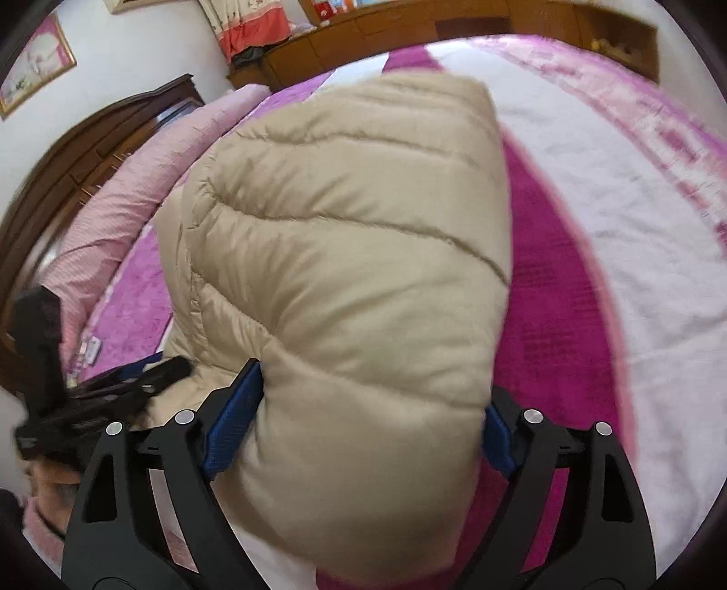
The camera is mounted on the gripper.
Relative to the camera, is point (498, 83) nearer than point (221, 465)? Answer in JSON. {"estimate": false}
distance from camera to point (181, 423) (centimeters)? Answer in JSON. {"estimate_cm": 6}
What's the depth of point (349, 426) in this frame (centimeters)? Answer in JSON. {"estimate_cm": 7}
